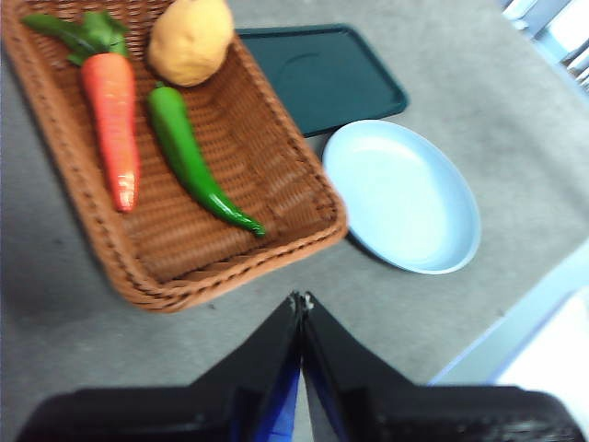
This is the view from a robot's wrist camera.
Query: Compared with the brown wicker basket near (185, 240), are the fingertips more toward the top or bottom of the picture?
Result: bottom
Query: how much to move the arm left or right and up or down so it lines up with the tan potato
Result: 9.7 cm left, 9.3 cm up
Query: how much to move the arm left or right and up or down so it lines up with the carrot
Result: 15.1 cm left, 3.1 cm up
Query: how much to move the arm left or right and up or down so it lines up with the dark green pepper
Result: 9.3 cm left, 0.0 cm up
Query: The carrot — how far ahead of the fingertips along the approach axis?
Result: approx. 22.3 cm
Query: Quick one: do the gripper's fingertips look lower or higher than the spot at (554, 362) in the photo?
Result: higher
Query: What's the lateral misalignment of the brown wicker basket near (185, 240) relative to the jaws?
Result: 9.5 cm left
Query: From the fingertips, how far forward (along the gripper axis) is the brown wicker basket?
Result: approx. 19.9 cm
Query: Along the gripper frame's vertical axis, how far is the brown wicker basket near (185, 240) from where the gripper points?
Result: 6.3 cm down
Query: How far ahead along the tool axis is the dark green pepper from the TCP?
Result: approx. 23.0 cm
